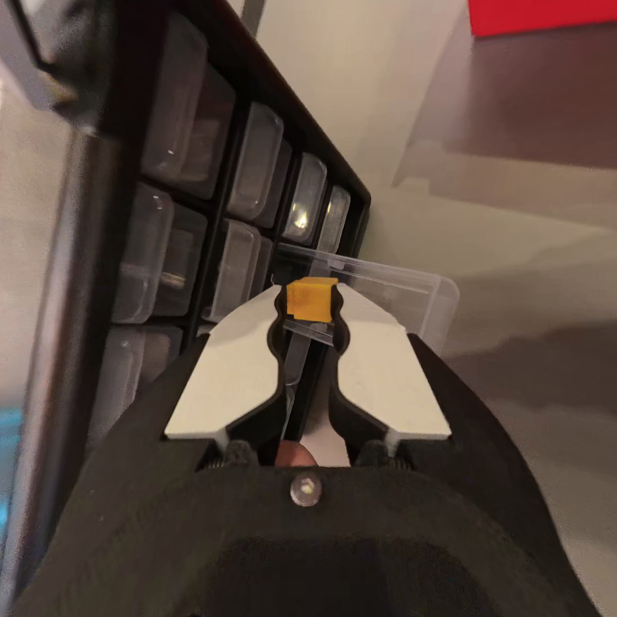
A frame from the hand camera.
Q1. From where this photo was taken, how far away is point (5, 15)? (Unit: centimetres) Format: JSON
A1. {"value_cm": 6.5}

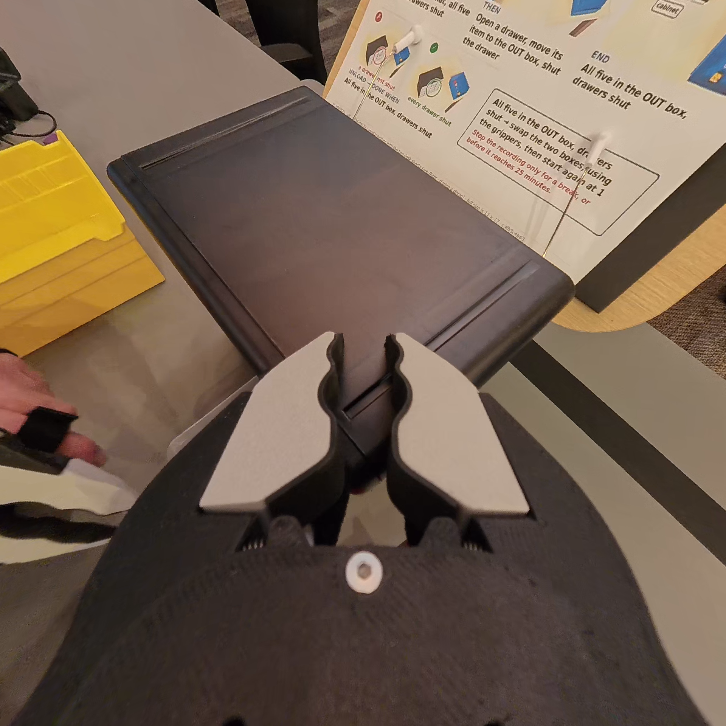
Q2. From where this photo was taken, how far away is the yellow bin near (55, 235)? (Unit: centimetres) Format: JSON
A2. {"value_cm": 45.8}

